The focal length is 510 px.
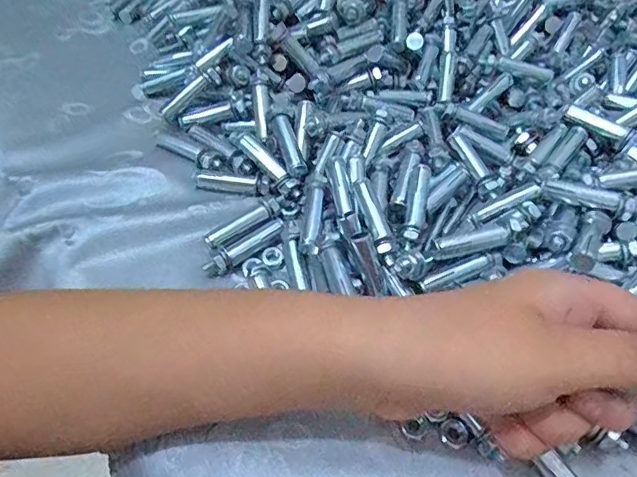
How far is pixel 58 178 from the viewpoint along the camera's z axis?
1.095ft

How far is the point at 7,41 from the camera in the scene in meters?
0.363

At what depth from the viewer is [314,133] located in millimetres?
320

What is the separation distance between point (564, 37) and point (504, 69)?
9.2cm

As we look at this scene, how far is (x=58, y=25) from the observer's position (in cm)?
42.0

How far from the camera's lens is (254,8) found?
0.356m

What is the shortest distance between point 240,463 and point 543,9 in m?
0.411

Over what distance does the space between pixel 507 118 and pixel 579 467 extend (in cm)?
23.7

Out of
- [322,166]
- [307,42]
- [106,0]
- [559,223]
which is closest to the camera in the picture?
[559,223]

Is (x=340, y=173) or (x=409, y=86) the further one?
(x=409, y=86)

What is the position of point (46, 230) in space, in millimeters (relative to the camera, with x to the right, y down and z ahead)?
(-163, -5, 303)

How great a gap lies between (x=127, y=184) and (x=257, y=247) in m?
0.100

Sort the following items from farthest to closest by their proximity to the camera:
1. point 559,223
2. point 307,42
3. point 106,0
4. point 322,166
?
point 106,0 → point 307,42 → point 322,166 → point 559,223

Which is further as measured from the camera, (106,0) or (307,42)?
(106,0)

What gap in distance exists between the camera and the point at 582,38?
417mm

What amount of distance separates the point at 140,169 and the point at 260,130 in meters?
0.083

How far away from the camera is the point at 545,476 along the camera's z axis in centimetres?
23.9

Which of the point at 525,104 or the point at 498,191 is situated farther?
the point at 525,104

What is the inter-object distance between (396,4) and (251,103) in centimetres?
14.0

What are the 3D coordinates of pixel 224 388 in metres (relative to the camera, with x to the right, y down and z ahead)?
(-0.040, 0.064, 0.215)

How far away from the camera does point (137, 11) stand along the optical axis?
0.430m

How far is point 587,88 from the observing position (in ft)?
1.166

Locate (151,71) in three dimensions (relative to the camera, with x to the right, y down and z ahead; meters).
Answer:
(-0.128, -0.129, 0.389)
